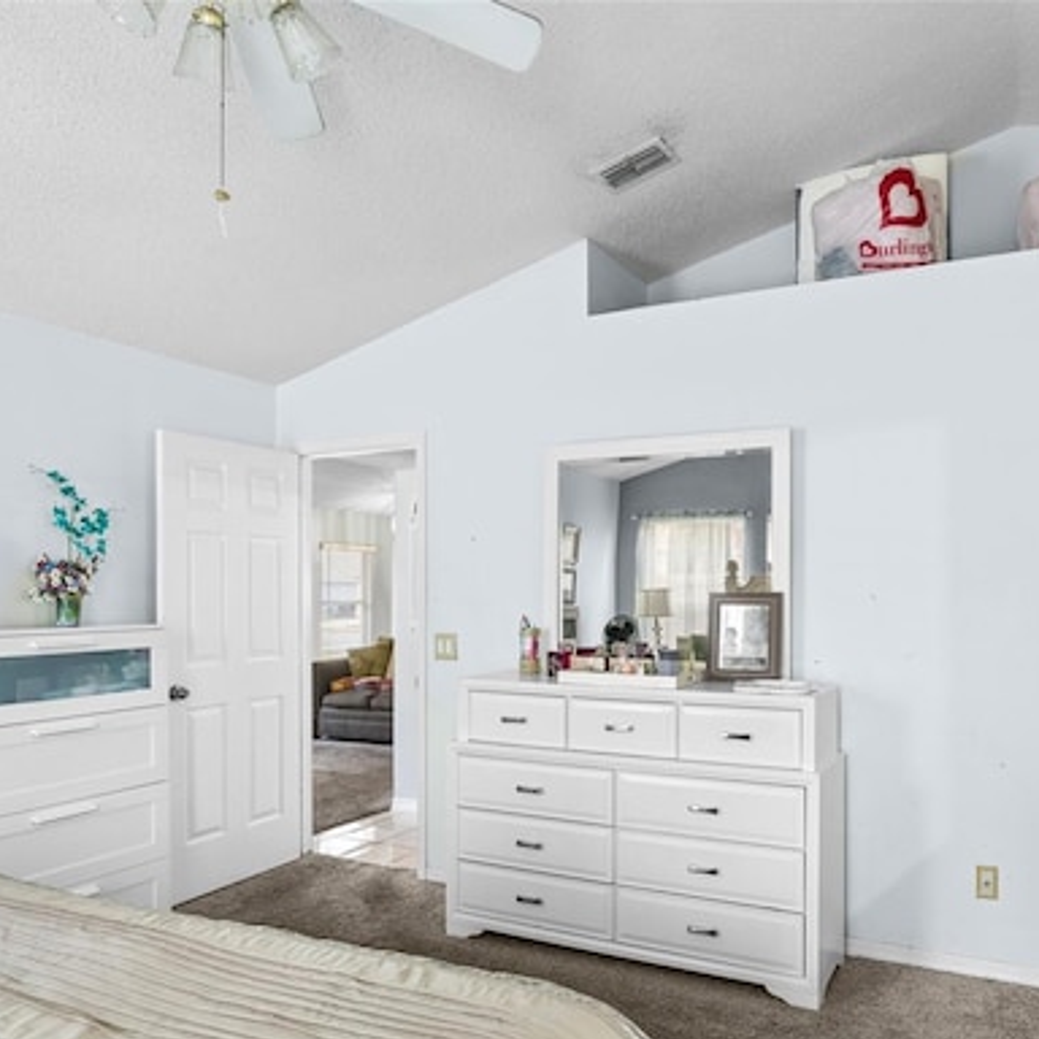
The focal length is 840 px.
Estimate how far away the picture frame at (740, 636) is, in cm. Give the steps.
Edges: (745, 591), (745, 679)
True size ≈ 31.4 cm
Apparent size = 679 - 591 = 88 px
Depth = focal length × true size / apparent size = 840 × 31.4 / 88 = 299.7 cm
